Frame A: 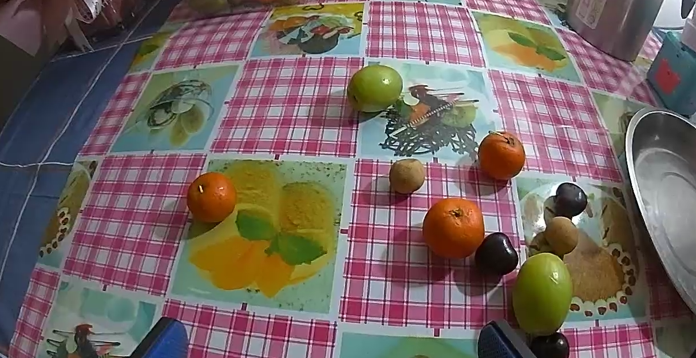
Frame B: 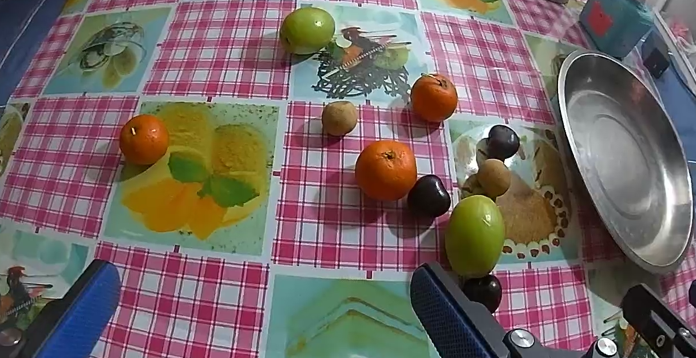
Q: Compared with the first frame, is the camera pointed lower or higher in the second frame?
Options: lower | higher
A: lower
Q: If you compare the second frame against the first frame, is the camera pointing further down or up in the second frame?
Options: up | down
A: down
